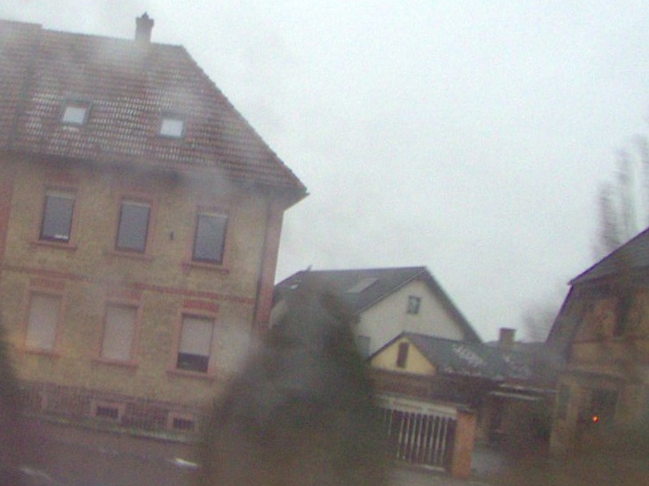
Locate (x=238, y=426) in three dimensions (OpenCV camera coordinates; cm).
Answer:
(-63, 131, 671)

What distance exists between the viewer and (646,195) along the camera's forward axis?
1220 cm

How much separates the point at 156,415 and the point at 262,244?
5.57m

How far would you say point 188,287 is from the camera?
25.8m

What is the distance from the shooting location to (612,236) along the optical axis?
12285 millimetres

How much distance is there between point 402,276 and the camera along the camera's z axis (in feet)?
165

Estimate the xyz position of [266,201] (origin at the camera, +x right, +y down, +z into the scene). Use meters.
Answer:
(-1.68, -1.14, 26.37)

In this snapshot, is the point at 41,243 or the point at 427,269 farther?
the point at 427,269

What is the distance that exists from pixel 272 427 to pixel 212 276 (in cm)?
1951

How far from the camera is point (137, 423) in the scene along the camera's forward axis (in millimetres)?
23306

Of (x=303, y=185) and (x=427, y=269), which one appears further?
(x=427, y=269)

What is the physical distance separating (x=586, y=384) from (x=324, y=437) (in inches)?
255

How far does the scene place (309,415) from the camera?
6.65 m

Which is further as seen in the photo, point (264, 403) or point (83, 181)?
point (83, 181)

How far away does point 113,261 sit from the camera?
25568 mm

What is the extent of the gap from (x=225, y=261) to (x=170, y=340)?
107 inches

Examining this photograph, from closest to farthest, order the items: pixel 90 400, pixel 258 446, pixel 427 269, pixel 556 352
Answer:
pixel 258 446, pixel 556 352, pixel 90 400, pixel 427 269

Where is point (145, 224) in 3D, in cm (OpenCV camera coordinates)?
(-513, -56, 2593)

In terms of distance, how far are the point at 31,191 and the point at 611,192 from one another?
1734 centimetres

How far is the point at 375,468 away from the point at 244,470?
0.95 meters

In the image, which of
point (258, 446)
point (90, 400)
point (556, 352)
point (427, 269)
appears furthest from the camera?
point (427, 269)

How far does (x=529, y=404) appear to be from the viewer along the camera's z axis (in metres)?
12.7

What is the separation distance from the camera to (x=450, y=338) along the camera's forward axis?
149ft
